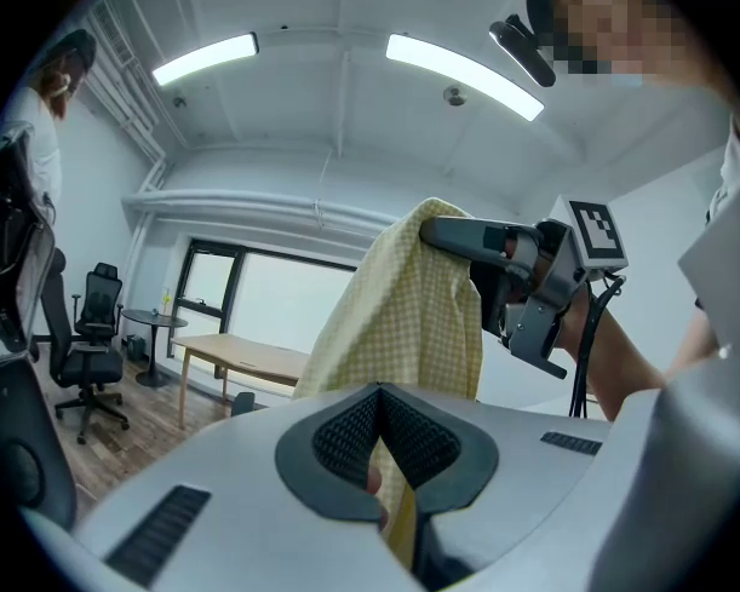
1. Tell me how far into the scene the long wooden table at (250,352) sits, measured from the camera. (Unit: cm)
136.3 centimeters from the camera.
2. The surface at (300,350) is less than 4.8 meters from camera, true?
yes
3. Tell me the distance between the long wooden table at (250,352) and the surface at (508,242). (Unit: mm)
Around 1755 millimeters.
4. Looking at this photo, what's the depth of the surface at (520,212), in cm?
Maybe 228.9 centimeters.
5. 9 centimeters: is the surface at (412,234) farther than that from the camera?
yes
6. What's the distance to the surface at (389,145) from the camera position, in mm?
About 2020 millimeters from the camera.
